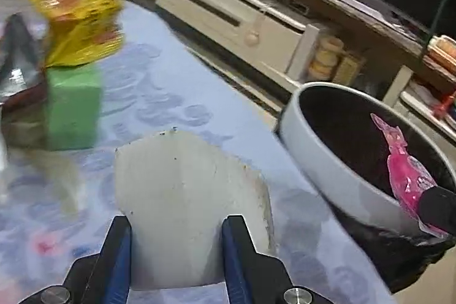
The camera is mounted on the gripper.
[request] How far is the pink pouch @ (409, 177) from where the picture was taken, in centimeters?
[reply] Approximately 16.3 centimeters.
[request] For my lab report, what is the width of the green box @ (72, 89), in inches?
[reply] Approximately 1.3 inches.
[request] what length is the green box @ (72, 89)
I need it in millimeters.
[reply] Approximately 53 millimeters.
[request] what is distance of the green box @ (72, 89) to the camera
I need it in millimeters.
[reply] Approximately 219 millimeters.
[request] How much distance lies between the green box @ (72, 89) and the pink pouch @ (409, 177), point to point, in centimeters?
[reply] Approximately 19.4 centimeters.
